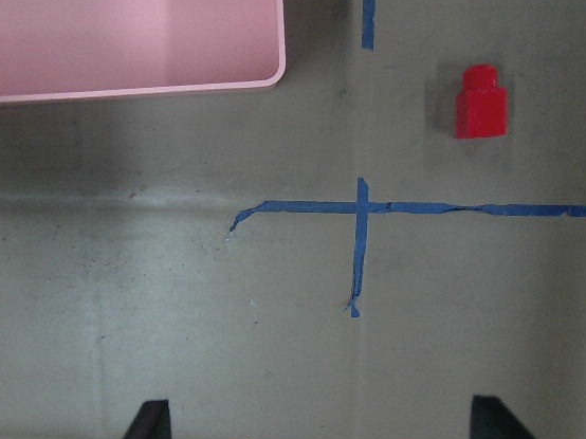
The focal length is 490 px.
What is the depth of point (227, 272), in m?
0.45
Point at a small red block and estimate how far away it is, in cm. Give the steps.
Position in the image: (482, 99)
Edges: (481, 65), (481, 136)
Apparent size = 136 - 65 = 71 px
True size ≈ 5.8 cm
Depth = focal length * true size / apparent size = 490 * 5.8 / 71 = 40.0 cm
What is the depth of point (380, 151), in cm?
42.2
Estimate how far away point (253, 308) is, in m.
0.45
